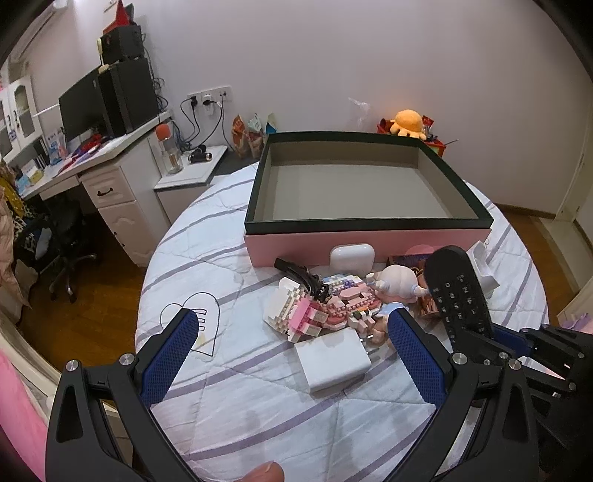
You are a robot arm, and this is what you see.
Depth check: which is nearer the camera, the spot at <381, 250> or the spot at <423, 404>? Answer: the spot at <423, 404>
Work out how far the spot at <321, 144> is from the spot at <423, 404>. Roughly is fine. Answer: 388 mm
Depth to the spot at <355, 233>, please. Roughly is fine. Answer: 202 mm
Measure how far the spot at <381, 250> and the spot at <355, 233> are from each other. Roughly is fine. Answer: 39 mm
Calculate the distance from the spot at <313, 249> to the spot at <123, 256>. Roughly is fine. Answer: 1571 mm
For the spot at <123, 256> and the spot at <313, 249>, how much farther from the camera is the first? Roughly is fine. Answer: 1047 mm
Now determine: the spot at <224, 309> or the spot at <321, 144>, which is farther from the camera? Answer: the spot at <321, 144>
